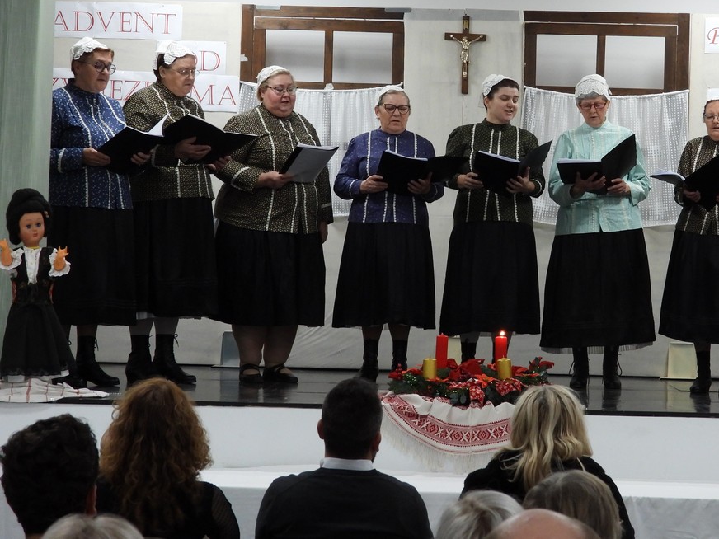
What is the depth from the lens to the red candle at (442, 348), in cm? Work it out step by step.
Edges: (442, 334), (440, 367)
True size parallel to the image plane ≈ 15.5 cm
Apparent size = √((442 - 440)² + (367 - 334)²) = 33 px
Focal length ≈ 2430 px
Distance from the camera = focal length × true size / apparent size = 2430 × 15.5 / 33 = 1141.4 cm
